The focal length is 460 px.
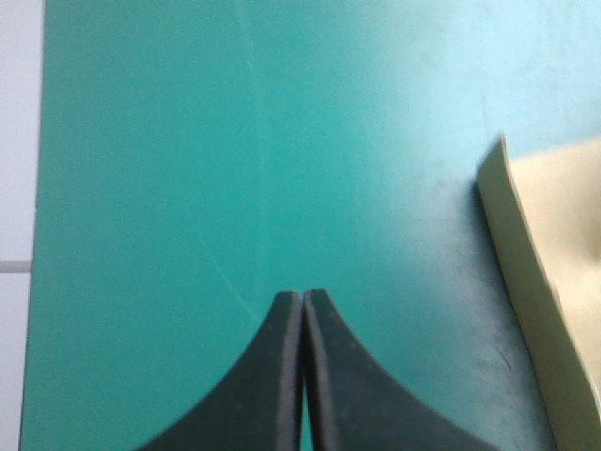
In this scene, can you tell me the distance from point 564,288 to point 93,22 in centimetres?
40.7

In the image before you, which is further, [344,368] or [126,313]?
[126,313]

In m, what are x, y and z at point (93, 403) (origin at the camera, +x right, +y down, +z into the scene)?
(-0.151, 0.150, 0.350)

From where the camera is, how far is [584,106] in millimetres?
286

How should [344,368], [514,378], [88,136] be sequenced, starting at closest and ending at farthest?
1. [344,368]
2. [514,378]
3. [88,136]

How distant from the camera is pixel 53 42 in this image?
0.409m

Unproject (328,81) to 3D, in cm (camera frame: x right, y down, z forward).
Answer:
(2.2, -8.7, 33.2)

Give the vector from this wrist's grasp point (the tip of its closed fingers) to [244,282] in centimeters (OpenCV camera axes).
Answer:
(-3.9, 2.6, 21.1)

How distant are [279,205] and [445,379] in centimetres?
15.5

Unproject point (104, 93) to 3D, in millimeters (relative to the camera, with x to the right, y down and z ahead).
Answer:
(-159, -90, 386)

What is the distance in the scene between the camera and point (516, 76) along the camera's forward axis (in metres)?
0.299

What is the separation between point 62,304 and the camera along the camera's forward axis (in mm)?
370

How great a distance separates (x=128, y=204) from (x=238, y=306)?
0.401ft

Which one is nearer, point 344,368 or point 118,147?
point 344,368

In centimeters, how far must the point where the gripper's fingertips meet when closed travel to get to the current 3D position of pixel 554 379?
20.3

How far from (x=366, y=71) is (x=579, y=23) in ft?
0.436

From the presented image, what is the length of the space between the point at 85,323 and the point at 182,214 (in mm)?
114

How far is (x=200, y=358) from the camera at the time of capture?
333 millimetres

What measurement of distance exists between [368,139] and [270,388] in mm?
262

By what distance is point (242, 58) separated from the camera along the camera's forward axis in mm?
354

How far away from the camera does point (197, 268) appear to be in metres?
0.343

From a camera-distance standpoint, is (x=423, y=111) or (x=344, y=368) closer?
(x=344, y=368)

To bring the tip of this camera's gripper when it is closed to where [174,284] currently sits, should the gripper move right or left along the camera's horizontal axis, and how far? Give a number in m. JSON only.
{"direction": "left", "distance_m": 0.093}

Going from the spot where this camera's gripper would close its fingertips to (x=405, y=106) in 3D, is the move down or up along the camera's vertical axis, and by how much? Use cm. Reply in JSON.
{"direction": "up", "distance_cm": 9.7}

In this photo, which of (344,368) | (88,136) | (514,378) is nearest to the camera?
(344,368)

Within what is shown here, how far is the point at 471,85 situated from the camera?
12.05 inches

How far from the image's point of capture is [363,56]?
32.8cm
